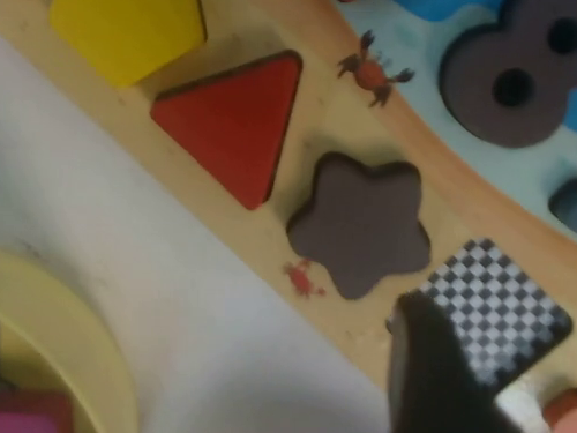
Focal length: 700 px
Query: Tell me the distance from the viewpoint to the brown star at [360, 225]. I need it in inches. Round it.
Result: Roughly 7 in.
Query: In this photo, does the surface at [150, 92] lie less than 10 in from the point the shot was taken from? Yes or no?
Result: Yes.
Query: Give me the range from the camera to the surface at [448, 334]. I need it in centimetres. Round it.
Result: Roughly 10 cm.
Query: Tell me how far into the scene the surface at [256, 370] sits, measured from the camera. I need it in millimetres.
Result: Roughly 194 mm.
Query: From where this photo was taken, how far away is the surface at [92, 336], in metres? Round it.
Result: Roughly 0.18 m.
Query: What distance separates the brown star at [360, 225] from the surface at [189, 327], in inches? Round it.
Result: Roughly 2 in.
